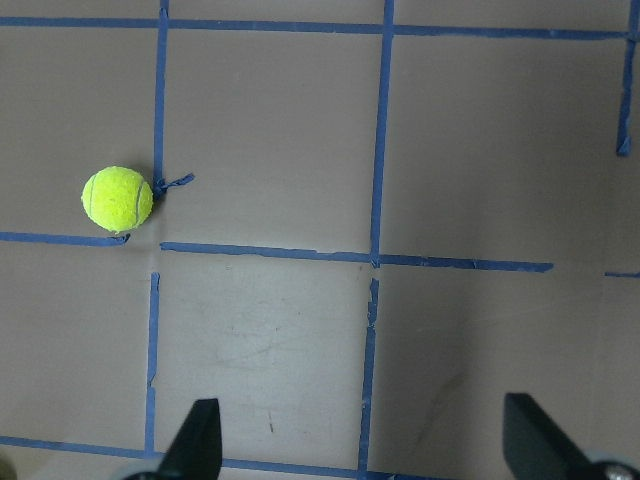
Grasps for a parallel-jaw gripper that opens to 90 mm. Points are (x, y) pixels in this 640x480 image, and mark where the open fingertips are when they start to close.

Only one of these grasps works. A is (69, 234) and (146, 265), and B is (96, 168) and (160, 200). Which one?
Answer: B

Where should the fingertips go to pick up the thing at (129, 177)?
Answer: [[121, 240], [123, 157]]

